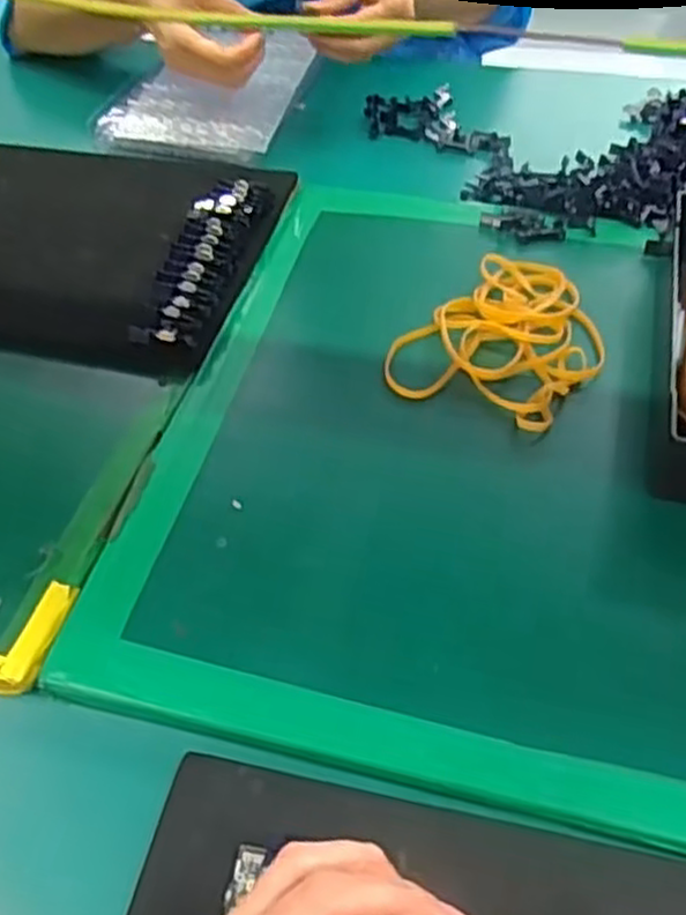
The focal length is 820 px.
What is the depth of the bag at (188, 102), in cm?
82.7
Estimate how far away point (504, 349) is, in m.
0.589
